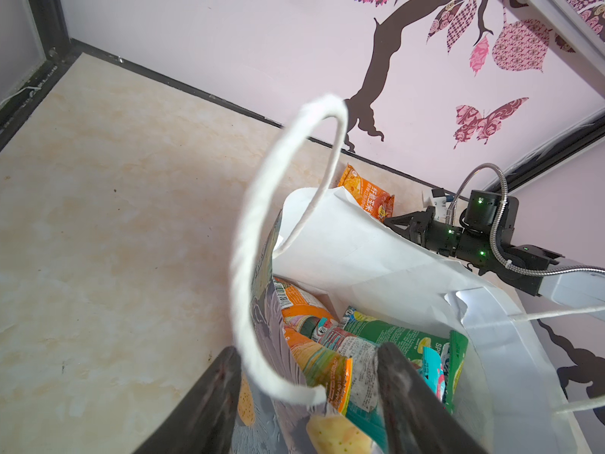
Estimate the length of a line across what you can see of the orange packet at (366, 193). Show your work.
Actual size ≈ 14.4 cm
Edge pixels: (341, 176), (392, 212)
Size in pixels = √((392 - 341)² + (212 - 176)²) = 62 px
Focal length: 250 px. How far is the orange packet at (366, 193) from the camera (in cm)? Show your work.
Distance = focal length × actual size / size in pixels = 250 × 14.4 / 62 = 58.1 cm
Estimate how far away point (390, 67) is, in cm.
55.9
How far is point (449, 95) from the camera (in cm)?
62.1
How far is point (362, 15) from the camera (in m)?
0.477
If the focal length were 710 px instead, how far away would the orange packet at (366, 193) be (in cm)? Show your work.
Distance = focal length × actual size / size in pixels = 710 × 14.4 / 62 = 164.9 cm
